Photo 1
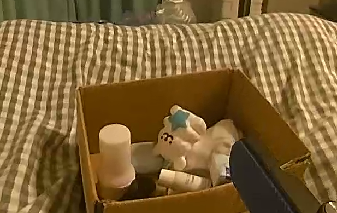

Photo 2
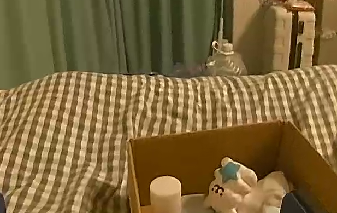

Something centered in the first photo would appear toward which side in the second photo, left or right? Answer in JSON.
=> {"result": "right"}
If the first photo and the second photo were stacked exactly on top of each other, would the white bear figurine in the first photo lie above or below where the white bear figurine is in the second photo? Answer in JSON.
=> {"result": "above"}
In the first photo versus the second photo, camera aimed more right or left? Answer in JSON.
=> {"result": "right"}
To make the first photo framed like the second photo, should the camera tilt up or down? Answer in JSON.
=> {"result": "up"}
